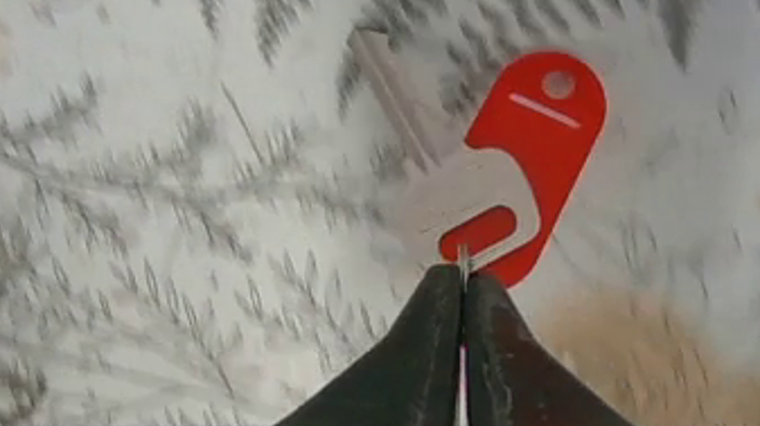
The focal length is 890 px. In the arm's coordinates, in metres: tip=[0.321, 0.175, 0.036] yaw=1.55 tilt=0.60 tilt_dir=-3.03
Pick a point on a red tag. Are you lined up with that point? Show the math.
Red tag: pixel (542, 113)
Going straight down, the gripper lands at: (479, 231)
Error right in the image ≈ 0.012 m
Error up in the image ≈ 0.023 m
Image right, in the arm's axes = (cos(yaw), sin(yaw)) = (cos(1.55), sin(1.55)) = (0.021, 1.000)
Image up, in the arm's axes = (-sin(yaw), cos(yaw)) = (-1.000, 0.021)
Move = error right × image right + error up × image up = 0.012 × (0.021, 1.000) + 0.023 × (-1.000, 0.021) = (-0.023, 0.012) m
Target = tip + move = (0.321, 0.175) + (-0.023, 0.012) = (0.298, 0.187) m
Distance to move = √((-0.023)² + 0.012²) = 0.026 m
Lined up (within 0.02 m)? 0.026 ≥ 0.02, so no
